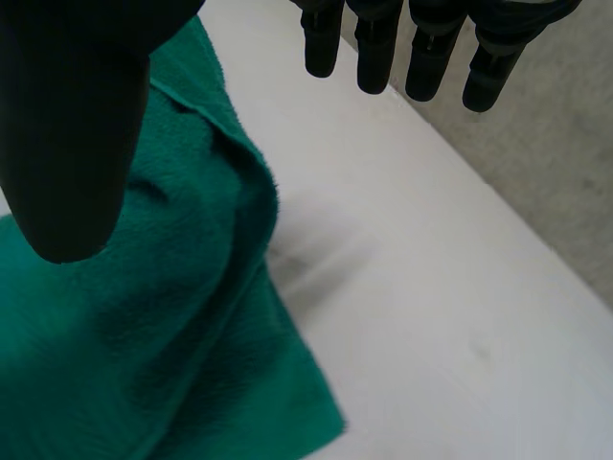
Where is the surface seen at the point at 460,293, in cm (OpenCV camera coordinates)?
(16.3, 6.9, 39.0)

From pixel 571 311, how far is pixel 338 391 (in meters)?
0.441

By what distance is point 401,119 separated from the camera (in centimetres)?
61.6

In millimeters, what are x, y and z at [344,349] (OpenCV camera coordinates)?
(29, 87, 269)

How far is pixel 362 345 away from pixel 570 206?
0.518 metres

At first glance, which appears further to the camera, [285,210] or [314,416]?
[285,210]

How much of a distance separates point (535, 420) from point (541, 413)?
0.59 inches

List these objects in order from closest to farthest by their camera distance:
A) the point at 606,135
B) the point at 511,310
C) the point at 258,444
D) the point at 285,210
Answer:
the point at 258,444
the point at 285,210
the point at 511,310
the point at 606,135

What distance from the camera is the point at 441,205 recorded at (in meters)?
0.494

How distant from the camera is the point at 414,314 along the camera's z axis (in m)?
0.331

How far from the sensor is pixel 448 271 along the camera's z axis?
404 mm

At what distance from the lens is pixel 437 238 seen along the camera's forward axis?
434 millimetres

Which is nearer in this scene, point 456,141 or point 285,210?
point 285,210

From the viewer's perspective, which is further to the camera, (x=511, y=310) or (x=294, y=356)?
(x=511, y=310)

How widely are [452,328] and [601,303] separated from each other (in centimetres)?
43.9

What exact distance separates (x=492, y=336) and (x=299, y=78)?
381 mm

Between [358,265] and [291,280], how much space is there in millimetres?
76

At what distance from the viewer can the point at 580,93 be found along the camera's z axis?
54.9 cm

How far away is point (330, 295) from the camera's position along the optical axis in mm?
293

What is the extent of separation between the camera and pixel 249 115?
1.242ft

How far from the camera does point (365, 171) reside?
0.437 metres

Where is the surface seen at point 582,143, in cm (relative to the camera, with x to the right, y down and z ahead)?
(42.4, -12.7, 56.7)

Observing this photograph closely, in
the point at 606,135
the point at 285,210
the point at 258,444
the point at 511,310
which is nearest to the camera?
the point at 258,444
